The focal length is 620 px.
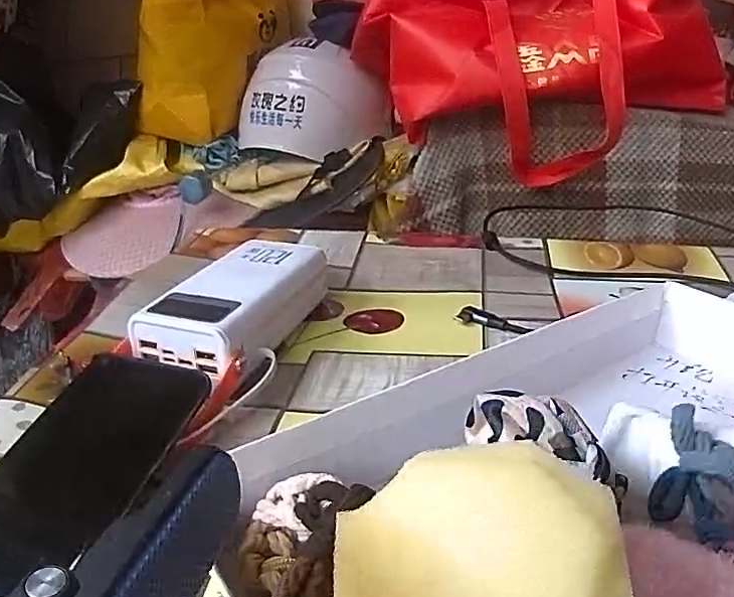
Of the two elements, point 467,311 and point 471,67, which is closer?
point 467,311

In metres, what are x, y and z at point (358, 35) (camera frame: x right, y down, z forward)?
(-0.019, -0.297, 0.663)

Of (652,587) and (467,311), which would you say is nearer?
(652,587)

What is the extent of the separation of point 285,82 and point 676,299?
584 millimetres

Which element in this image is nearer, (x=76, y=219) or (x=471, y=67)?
(x=471, y=67)

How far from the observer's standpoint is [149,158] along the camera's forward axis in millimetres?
777

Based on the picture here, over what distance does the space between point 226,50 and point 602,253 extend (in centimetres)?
54.1

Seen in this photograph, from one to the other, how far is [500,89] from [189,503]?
1.880ft

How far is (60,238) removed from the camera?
847 mm

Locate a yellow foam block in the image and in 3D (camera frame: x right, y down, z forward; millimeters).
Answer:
(484, 596), at (20, 56, 105)

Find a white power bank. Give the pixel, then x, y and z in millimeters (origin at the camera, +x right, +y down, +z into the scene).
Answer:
[232,304], at (-76, 3, 345)

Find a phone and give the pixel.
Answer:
(71, 475)

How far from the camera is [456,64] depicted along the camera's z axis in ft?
1.965

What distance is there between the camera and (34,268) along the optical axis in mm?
879

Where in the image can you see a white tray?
[464, 380]

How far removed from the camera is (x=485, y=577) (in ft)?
0.354

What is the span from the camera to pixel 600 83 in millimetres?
551

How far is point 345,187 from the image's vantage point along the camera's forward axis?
0.732 meters

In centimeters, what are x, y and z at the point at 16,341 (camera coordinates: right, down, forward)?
(-51.1, 6.2, 78.9)

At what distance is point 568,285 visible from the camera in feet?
1.505

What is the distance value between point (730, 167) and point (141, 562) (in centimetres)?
69.2
